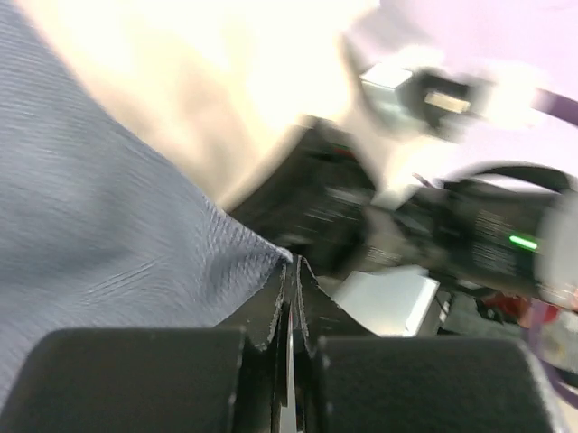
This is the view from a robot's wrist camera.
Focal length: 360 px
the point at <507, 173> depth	8 inches
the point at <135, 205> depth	8 inches
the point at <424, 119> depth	6 inches
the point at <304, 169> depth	7 inches
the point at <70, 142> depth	7 inches
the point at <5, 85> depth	6 inches
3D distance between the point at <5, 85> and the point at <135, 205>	3 inches
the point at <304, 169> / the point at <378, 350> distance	5 inches
